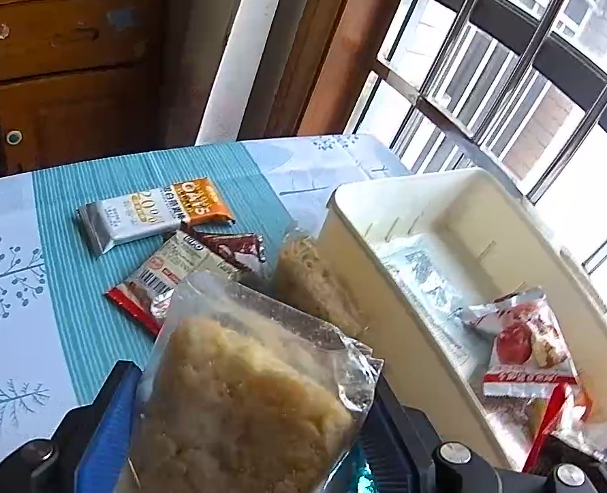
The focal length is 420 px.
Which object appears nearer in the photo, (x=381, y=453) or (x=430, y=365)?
(x=381, y=453)

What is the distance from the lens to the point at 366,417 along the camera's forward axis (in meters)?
0.10

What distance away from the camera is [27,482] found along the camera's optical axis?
55 millimetres

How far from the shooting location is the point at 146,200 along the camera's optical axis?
0.34m

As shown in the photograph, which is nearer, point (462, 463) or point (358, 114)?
point (462, 463)

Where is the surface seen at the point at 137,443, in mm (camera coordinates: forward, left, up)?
(99, 44, -54)

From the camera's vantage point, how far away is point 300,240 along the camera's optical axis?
1.001 ft

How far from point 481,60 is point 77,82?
713 millimetres

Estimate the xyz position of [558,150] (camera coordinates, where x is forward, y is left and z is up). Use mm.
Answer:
(464, -335, 126)

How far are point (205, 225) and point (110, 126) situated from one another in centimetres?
58.9

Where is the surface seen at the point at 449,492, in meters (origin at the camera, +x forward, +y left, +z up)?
(0.069, -0.031, -0.048)

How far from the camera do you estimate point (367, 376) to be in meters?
0.10

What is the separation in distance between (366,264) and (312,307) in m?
0.05

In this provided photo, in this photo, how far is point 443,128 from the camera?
588 millimetres

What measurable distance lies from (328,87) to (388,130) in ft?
0.45

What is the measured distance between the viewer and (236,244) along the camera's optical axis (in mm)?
346

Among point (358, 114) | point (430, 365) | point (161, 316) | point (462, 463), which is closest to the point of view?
point (462, 463)

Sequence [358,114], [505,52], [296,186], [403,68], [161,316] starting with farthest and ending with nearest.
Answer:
[358,114]
[403,68]
[505,52]
[296,186]
[161,316]

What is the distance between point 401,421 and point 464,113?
583mm

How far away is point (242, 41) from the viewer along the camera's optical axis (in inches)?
23.14

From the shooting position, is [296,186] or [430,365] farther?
[296,186]

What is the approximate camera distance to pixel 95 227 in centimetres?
30.9

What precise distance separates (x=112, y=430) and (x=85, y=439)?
0.01 metres
